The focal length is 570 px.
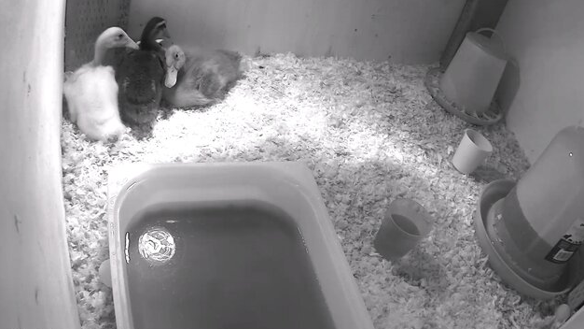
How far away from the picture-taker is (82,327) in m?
1.22

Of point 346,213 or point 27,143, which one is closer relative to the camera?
point 27,143

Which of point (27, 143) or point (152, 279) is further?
point (152, 279)

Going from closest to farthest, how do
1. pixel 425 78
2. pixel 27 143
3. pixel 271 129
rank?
pixel 27 143, pixel 271 129, pixel 425 78

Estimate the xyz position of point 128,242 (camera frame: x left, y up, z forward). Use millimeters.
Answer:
(413, -197, 1436)

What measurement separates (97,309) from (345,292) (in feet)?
1.89

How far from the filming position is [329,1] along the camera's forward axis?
2.02m

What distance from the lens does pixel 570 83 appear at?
1.89 metres

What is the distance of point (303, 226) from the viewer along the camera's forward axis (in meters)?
1.56

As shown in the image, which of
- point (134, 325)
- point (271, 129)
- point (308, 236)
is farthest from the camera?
point (271, 129)

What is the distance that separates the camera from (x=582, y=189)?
4.76 ft

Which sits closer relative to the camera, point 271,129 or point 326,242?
point 326,242

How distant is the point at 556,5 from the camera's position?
1970 millimetres

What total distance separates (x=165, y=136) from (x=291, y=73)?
0.57 m

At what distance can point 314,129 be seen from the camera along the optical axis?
1877mm

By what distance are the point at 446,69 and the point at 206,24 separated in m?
0.94

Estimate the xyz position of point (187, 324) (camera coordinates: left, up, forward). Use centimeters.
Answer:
(24, -37, 131)

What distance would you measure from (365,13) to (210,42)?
58 centimetres

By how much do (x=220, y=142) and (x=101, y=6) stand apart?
533 mm

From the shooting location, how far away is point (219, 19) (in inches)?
77.5

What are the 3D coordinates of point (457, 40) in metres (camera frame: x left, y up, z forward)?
(-0.66, 0.49, 2.25)

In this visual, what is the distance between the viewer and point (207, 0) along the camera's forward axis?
75.2 inches

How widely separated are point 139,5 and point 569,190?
141cm
